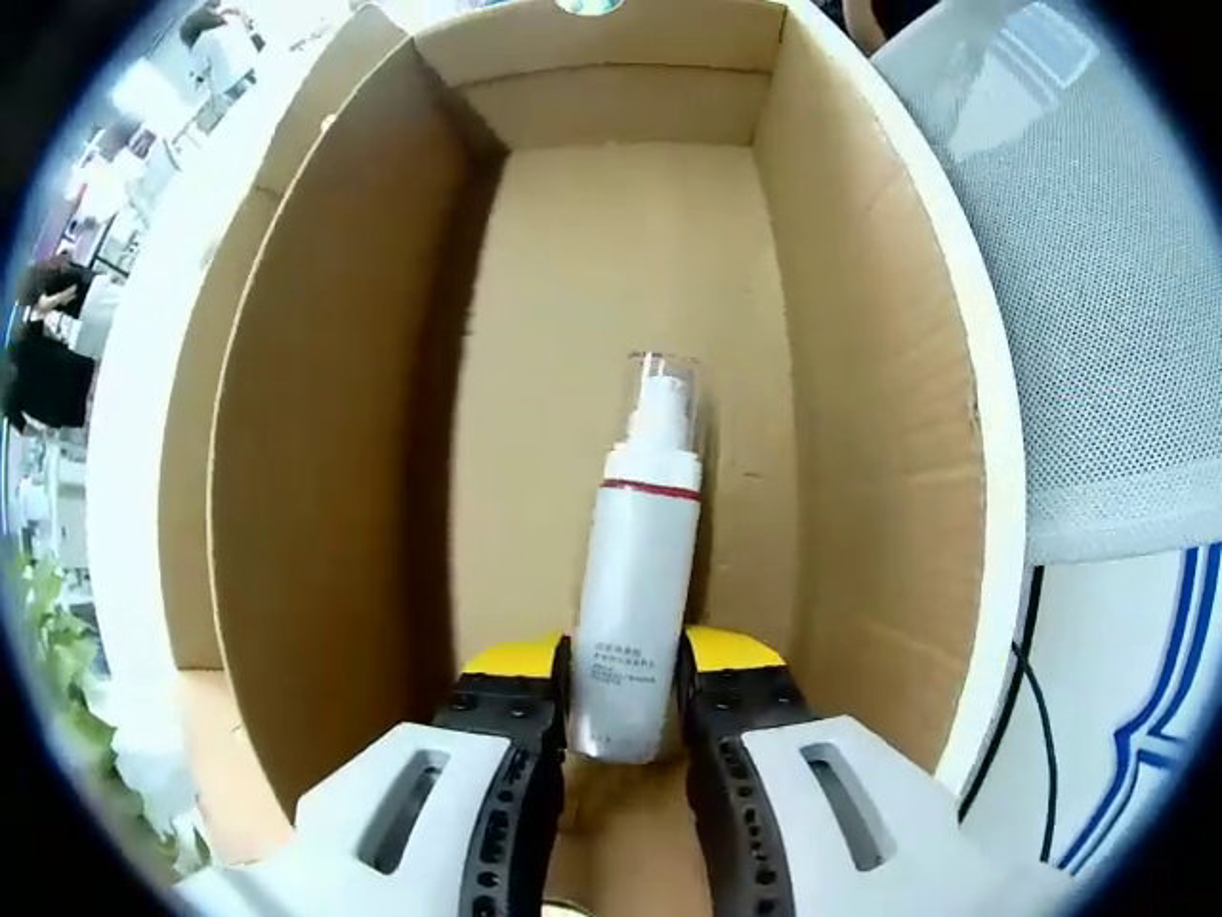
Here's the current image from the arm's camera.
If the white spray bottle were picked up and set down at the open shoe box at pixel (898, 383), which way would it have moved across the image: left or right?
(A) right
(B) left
(A)
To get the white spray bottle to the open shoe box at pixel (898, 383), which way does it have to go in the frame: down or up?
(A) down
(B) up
(B)
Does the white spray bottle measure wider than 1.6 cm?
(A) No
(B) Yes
(B)
